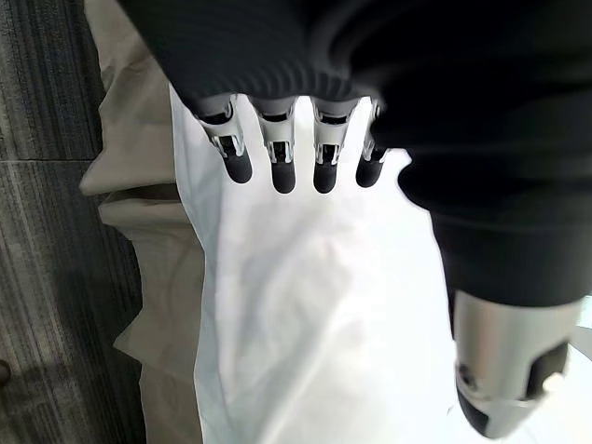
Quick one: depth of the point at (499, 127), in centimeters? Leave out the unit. 4.6
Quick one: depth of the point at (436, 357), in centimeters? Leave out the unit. 25.6
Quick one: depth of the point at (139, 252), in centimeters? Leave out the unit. 43.9
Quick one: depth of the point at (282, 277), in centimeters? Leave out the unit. 21.7
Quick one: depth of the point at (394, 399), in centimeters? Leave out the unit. 24.1
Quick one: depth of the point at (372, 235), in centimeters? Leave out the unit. 22.7
